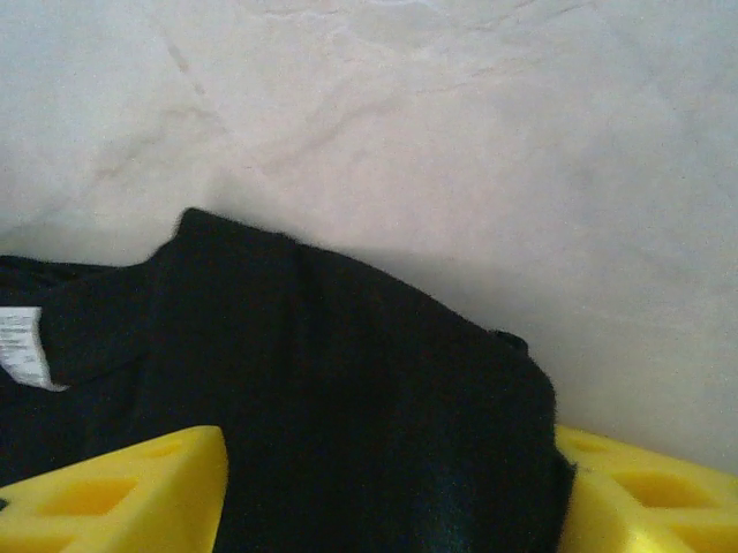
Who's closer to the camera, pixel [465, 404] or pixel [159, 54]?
pixel [465, 404]
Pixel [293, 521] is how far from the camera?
8.3 centimeters
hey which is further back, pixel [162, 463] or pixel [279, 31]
pixel [279, 31]
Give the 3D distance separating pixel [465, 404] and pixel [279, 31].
9.2 centimeters
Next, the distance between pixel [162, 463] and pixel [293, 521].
2.7 centimeters
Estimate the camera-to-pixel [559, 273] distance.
8.4 centimeters
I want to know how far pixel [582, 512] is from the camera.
6.5 centimeters
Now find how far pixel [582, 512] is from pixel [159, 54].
14.5 centimeters
